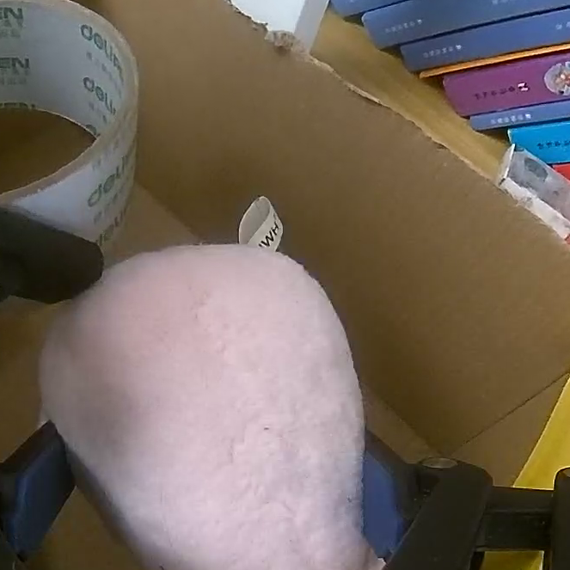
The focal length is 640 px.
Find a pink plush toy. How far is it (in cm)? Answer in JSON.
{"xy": [214, 387], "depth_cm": 11.2}
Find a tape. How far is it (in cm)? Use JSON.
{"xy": [16, 95], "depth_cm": 19.1}
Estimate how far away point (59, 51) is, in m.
0.174
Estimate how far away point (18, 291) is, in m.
0.125
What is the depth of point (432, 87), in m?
0.304
